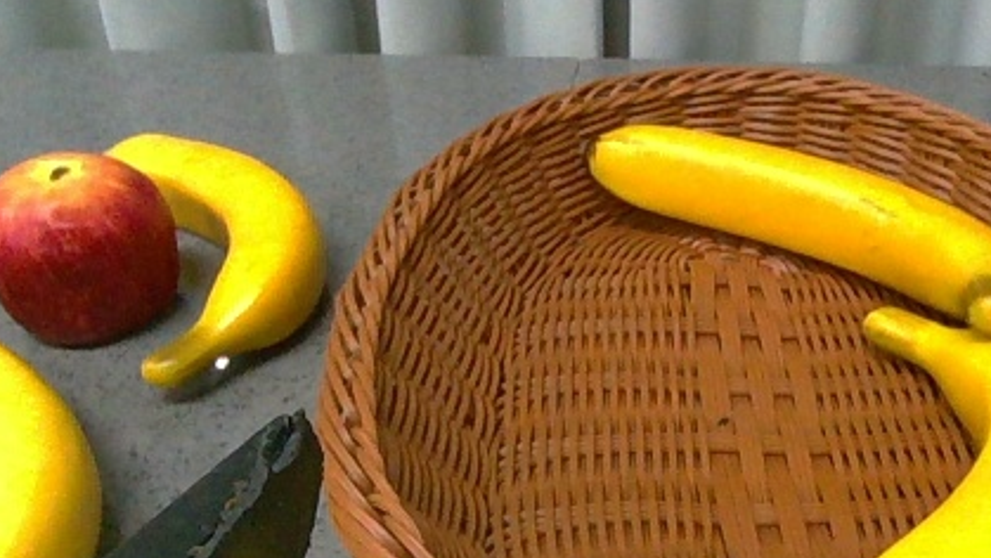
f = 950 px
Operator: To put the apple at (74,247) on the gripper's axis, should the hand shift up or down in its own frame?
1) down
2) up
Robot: 1) down
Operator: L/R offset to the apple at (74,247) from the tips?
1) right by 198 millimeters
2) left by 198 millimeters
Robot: 2) left by 198 millimeters
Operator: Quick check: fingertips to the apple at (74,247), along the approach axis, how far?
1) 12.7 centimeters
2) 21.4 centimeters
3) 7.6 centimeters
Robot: 2) 21.4 centimeters
